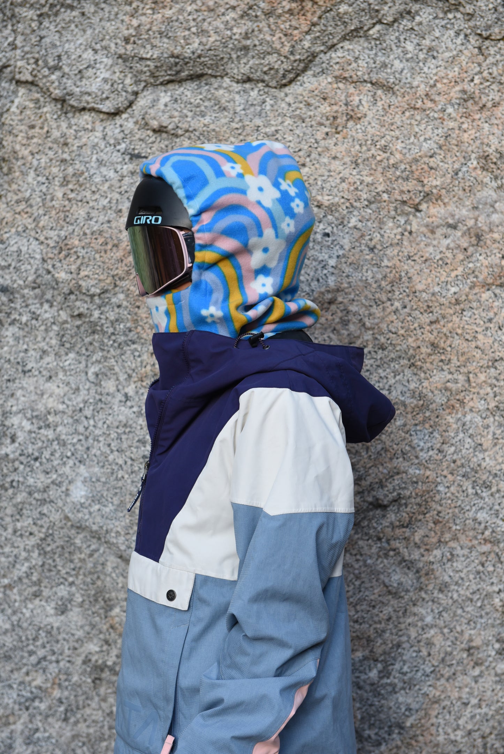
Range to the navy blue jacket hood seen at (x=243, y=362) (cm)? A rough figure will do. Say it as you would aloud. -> One hundred twenty-four centimetres
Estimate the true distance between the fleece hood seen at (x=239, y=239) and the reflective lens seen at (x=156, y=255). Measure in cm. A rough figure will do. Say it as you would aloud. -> Fifteen centimetres
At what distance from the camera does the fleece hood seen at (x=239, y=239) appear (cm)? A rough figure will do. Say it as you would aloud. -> One hundred thirty-one centimetres
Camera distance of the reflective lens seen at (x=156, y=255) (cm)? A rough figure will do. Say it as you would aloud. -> One hundred thirty-six centimetres
